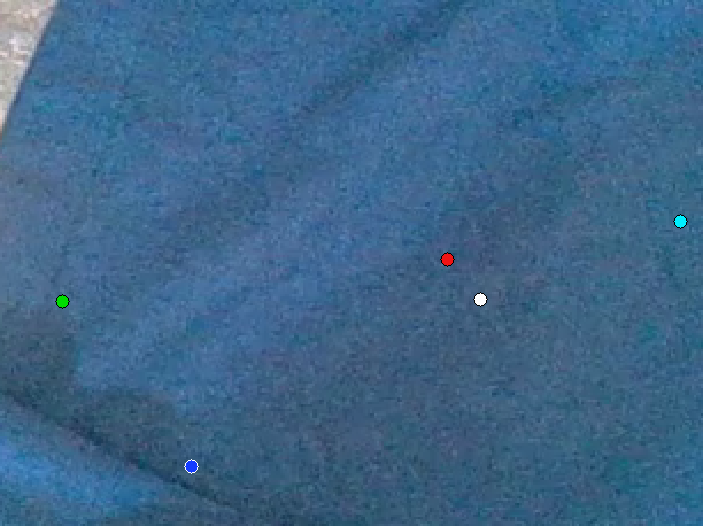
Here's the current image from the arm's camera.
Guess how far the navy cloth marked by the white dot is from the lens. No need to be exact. Relative to the camera, the navy cloth marked by the white dot sits at a depth of 282 mm.
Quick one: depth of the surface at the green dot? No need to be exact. Measured from the camera, the surface at the green dot is 244 mm away.
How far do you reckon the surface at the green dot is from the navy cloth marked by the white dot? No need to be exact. The surface at the green dot and the navy cloth marked by the white dot sit about 123 mm from each other.
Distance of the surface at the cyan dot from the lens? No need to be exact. In camera coordinates, the surface at the cyan dot has a depth of 309 mm.
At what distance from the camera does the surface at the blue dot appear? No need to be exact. The camera sees the surface at the blue dot at a depth of 248 mm.
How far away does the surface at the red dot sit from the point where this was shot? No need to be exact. The z-distance from the camera to the surface at the red dot is 281 mm.
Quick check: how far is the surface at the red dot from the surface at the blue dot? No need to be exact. Going straight from the surface at the red dot to the surface at the blue dot covers 97 mm.
